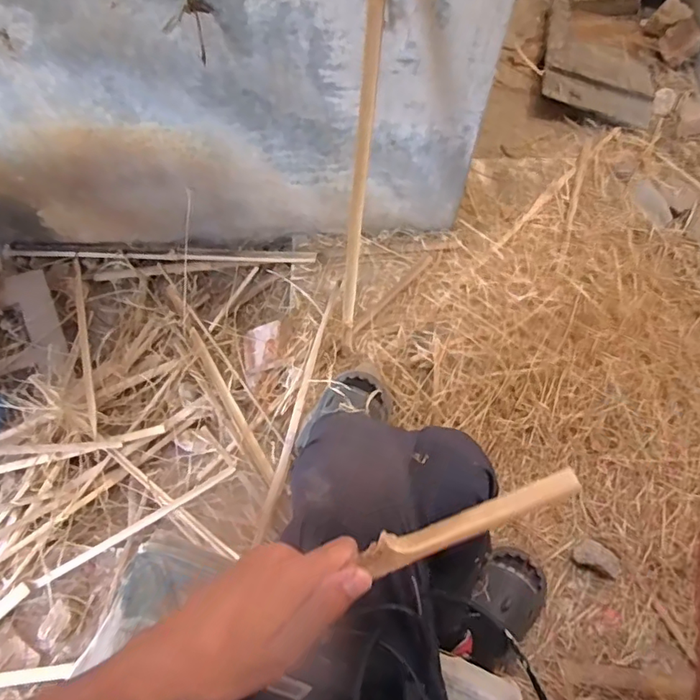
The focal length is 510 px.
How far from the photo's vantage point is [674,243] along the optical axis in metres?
1.118

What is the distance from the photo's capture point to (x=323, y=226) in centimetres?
113.9

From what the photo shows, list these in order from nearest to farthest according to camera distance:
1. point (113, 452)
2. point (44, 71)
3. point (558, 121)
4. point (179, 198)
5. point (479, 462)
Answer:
1. point (479, 462)
2. point (44, 71)
3. point (113, 452)
4. point (179, 198)
5. point (558, 121)

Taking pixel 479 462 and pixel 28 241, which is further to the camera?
pixel 28 241

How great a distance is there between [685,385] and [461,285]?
18.73 inches

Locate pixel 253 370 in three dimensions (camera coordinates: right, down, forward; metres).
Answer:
(-0.196, 0.041, 1.038)

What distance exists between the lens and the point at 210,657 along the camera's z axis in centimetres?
30.7

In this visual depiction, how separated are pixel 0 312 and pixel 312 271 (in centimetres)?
67.5

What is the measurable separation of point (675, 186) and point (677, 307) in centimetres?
29.9

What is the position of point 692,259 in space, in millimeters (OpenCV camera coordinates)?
(740, -195, 1108)

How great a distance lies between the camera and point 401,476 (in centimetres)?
46.6

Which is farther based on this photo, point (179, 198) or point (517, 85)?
point (517, 85)

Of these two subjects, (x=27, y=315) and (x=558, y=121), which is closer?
(x=27, y=315)

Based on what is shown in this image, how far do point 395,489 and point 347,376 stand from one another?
502 millimetres

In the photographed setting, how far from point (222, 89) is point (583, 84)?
0.956 metres

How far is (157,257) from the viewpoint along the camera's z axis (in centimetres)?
115.0

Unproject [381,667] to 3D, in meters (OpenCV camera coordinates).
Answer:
(0.025, 0.250, 0.404)

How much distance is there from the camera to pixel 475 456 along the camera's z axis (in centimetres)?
54.0

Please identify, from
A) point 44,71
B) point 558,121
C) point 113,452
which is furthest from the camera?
point 558,121

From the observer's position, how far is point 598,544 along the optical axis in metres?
0.880

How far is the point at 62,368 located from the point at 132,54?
61.2 cm

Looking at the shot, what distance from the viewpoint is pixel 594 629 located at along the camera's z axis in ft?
2.831

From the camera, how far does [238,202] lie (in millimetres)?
1079
